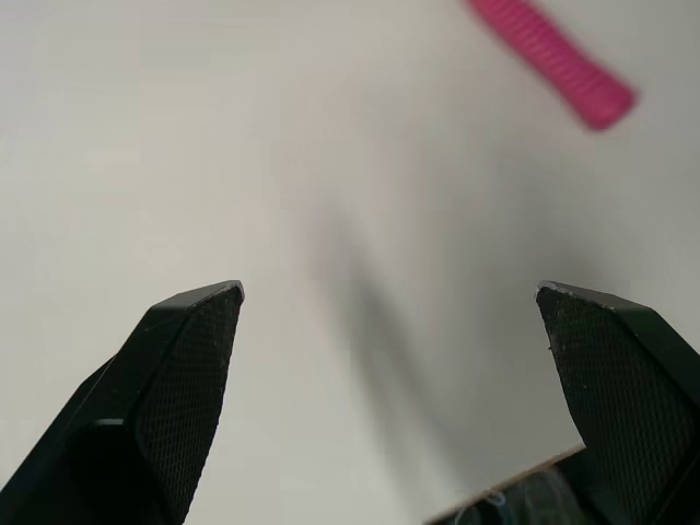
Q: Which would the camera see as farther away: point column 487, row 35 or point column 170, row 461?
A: point column 487, row 35
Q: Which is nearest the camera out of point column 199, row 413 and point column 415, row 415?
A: point column 199, row 413
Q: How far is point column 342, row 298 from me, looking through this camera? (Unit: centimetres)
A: 17.6
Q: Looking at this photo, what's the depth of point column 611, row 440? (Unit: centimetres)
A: 7.1
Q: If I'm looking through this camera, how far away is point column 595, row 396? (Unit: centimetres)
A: 7.7
